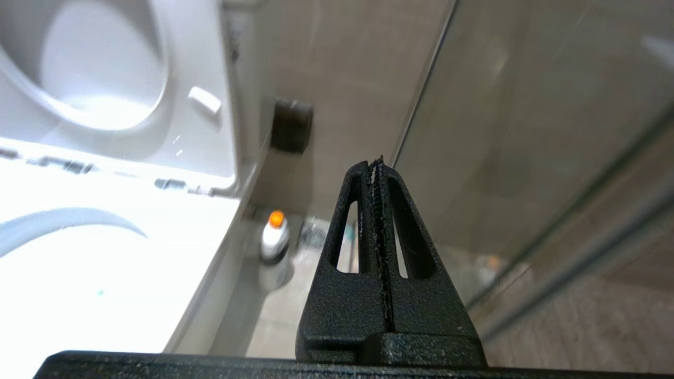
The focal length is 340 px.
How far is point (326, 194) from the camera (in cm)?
99.3
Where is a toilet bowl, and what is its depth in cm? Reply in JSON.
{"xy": [137, 111], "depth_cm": 49.5}
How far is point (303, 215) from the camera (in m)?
1.078
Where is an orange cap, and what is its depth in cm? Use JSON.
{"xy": [277, 216], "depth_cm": 76.1}
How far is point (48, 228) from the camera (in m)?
0.540
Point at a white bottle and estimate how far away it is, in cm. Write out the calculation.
Position in the image: (275, 241)
Endpoints: (260, 249), (287, 250)
Apparent size = √((287 − 260)² + (250 − 249)²) = 27 px
Physical size ≈ 6.5 cm
Distance from the camera = focal length × physical size / apparent size = 340 × 6.5 / 27 = 81.9 cm
